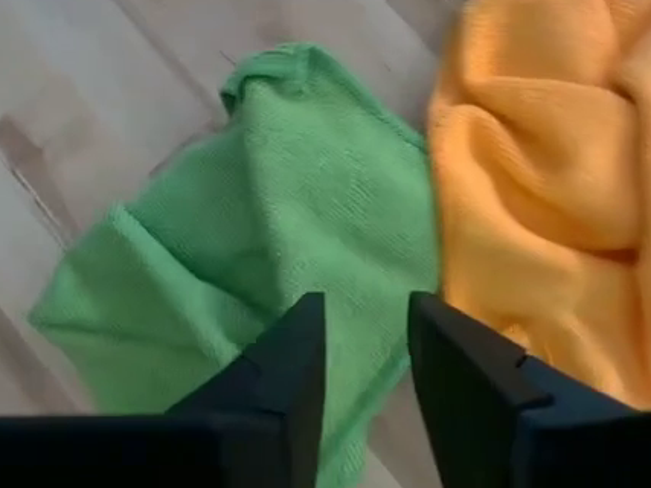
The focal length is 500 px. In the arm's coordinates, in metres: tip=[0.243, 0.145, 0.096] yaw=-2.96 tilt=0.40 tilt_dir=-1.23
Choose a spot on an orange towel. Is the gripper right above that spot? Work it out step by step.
Orange towel: at (616, 110)
Where the gripper would land: (368, 290)
Gap right in the picture ≈ 0.088 m
Gap up in the picture ≈ 0.063 m
Picture right, in the arm's axes = (cos(yaw), sin(yaw)) = (cos(-2.96), sin(-2.96)) = (-0.984, -0.181)
Picture up, in the arm's axes = (-sin(yaw), cos(yaw)) = (0.181, -0.984)
Move = gap right × picture right + gap up × picture up = 0.088 × (-0.984, -0.181) + 0.063 × (0.181, -0.984) = (-0.075, -0.078) m
New position = tip + move = (0.243, 0.145) + (-0.075, -0.078) = (0.168, 0.067) m
Length of the move = √((-0.075)² + (-0.078)²) = 0.108 m
Lined up (within 0.02 m)? 0.108 ≥ 0.02, so no
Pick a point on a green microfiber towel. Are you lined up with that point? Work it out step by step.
Green microfiber towel: at (284, 211)
Where the gripper would land: (368, 290)
Gap right in the picture ≈ -0.029 m
Gap up in the picture ≈ 0.027 m
Picture right, in the arm's axes = (cos(yaw), sin(yaw)) = (cos(-2.96), sin(-2.96)) = (-0.984, -0.181)
Picture up, in the arm's axes = (-sin(yaw), cos(yaw)) = (0.181, -0.984)
Move = gap right × picture right + gap up × picture up = -0.029 × (-0.984, -0.181) + 0.027 × (0.181, -0.984) = (0.033, -0.021) m
New position = tip + move = (0.243, 0.145) + (0.033, -0.021) = (0.276, 0.124) m
Length of the move = √(0.033² + (-0.021)²) = 0.039 m
Lined up (within 0.02 m)? 0.039 ≥ 0.02, so no
